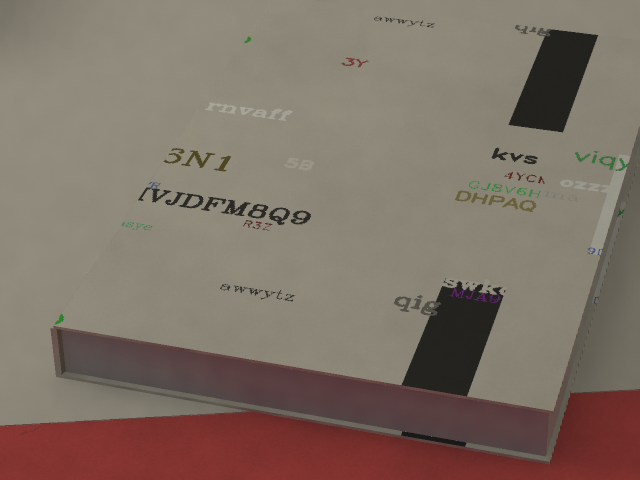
Q1. Guess how far the spot at (476, 226) is from the lens.
A: 1270 millimetres
B: 2624 millimetres
C: 615 millimetres
D: 5423 millimetres
A1. C

Q2. What distance is the spot at (419, 323) from the camera at?
A: 327 millimetres
B: 572 millimetres
A2. B

Q3. Tell me the distance between the book near (376, 230) and the spot at (550, 46).
A: 138 millimetres
B: 39 millimetres
C: 73 millimetres
D: 21 millimetres
A3. A

Q4. The spot at (128, 223) and the spot at (550, 46): which one is nearer to the camera?
A: the spot at (550, 46)
B: the spot at (128, 223)
A4. B

Q5. in the picture how much farther away the spot at (410, 92) is than the spot at (304, 337)
A: 80 millimetres
B: 118 millimetres
A5. B

Q6. From this vantage point, how far off is the book near (376, 230)?
A: 1574 millimetres
B: 2521 millimetres
C: 983 millimetres
D: 613 millimetres
A6. D

